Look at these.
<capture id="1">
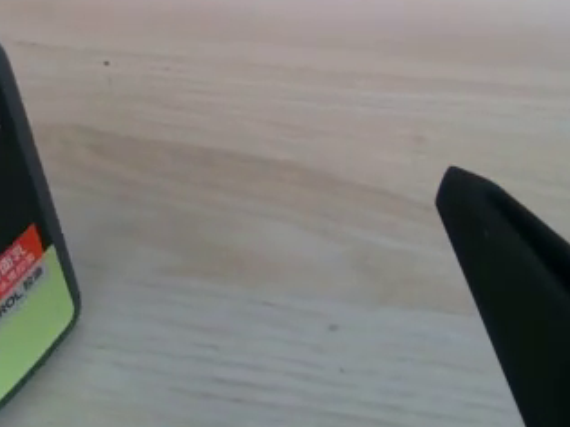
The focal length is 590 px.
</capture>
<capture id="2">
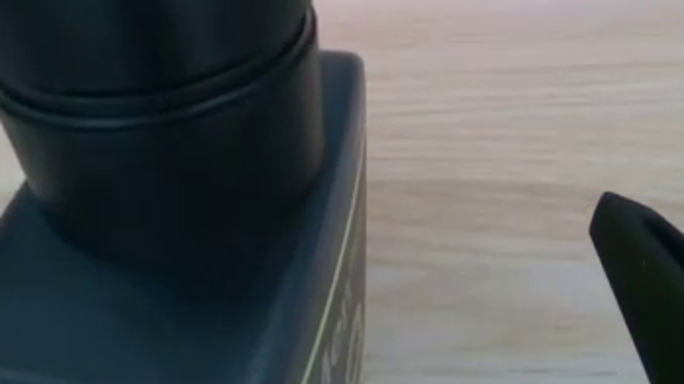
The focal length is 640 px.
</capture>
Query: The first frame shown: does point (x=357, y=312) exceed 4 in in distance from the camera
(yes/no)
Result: yes
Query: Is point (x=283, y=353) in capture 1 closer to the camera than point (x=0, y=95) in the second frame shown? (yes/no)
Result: no
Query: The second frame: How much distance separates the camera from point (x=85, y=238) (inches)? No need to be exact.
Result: 2
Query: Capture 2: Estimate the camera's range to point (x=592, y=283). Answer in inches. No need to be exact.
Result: 7
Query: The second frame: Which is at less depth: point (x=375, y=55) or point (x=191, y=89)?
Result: point (x=191, y=89)
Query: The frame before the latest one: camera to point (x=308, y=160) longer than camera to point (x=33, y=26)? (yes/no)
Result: no
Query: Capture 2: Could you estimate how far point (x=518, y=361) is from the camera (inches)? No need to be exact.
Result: 6
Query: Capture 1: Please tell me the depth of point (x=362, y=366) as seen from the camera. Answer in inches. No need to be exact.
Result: 7
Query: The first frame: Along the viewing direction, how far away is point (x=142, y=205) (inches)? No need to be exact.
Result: 8
